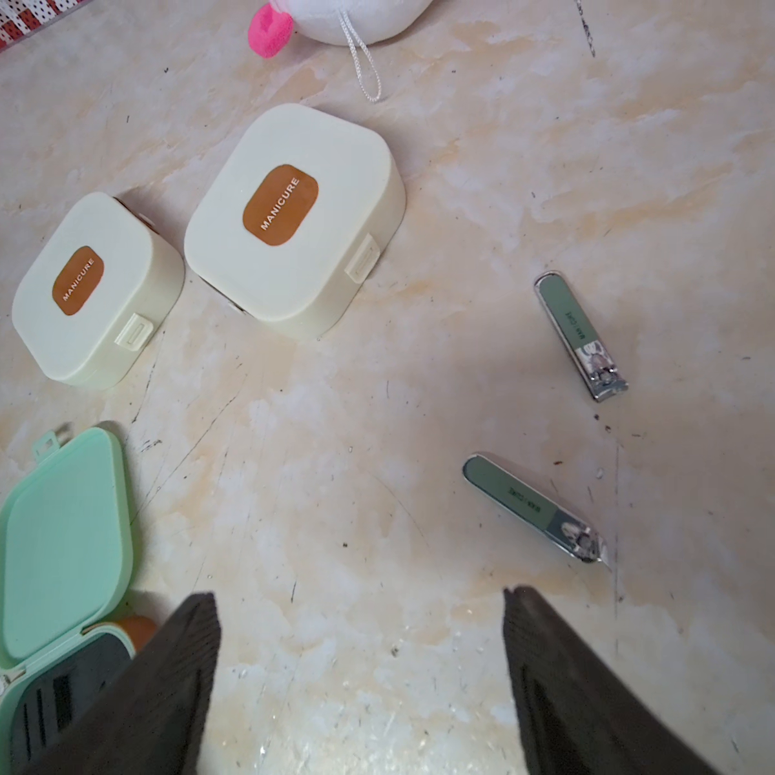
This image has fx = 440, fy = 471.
Lateral offset, tool tip to the small clipper near [599, 369]? [millimeters] Positive means right.
Answer:
+100
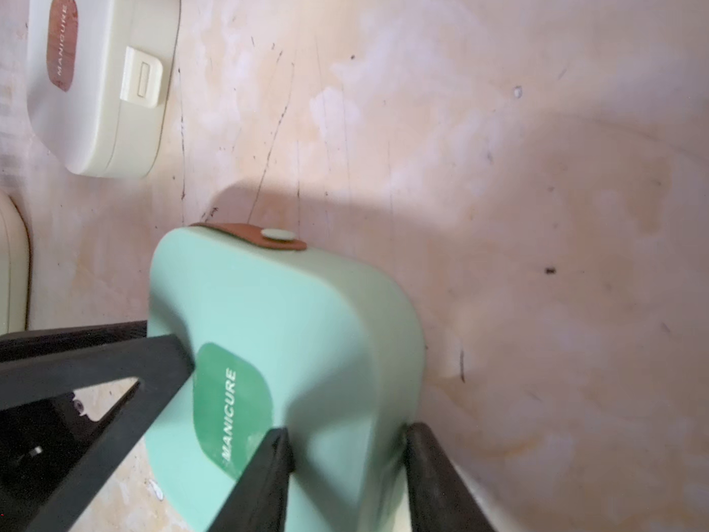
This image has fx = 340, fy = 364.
Lateral offset, tool tip to the mint green case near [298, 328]? [millimeters] Use signs: + is right.
Answer:
-13
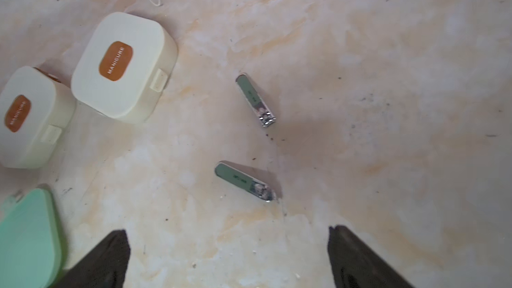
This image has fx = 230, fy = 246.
Lateral offset, tool tip to the small clipper near [259, 107]? [millimeters] Use signs: + is right.
Answer:
+31
